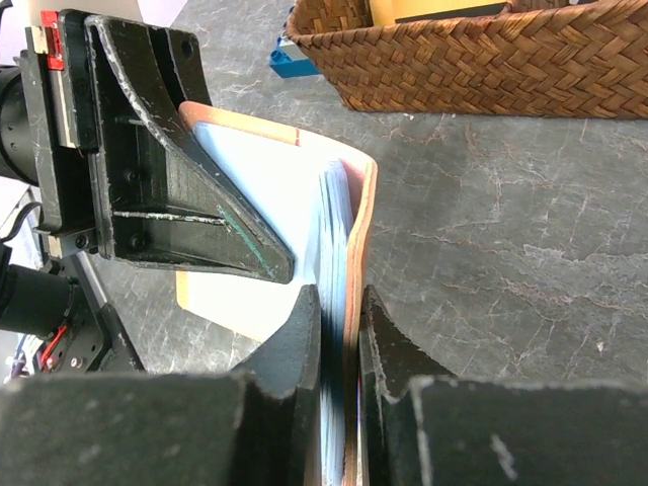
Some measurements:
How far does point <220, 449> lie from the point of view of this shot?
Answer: Close to 3.1 cm.
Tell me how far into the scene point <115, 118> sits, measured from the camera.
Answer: Estimated at 18.1 cm.
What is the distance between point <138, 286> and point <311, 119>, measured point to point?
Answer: Roughly 22.8 cm.
